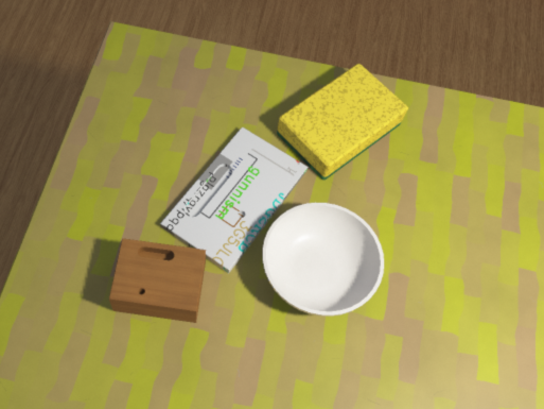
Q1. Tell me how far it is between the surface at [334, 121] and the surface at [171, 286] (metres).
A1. 0.239

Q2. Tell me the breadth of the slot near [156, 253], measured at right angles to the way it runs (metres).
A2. 0.010

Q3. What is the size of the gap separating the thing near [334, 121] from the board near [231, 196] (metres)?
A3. 0.005

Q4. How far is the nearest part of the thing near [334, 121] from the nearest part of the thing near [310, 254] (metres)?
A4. 0.044

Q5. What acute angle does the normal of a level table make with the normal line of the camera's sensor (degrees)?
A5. 28

